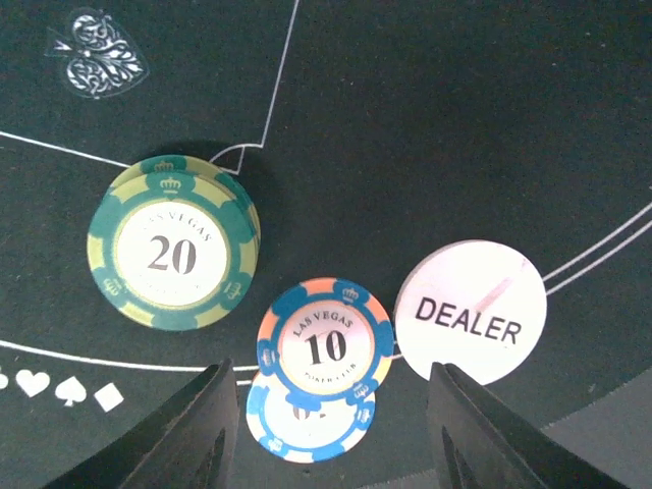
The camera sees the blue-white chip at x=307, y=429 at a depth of 12.3 cm.
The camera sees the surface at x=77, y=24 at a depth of 9.4 cm.
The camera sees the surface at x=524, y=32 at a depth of 10.5 cm.
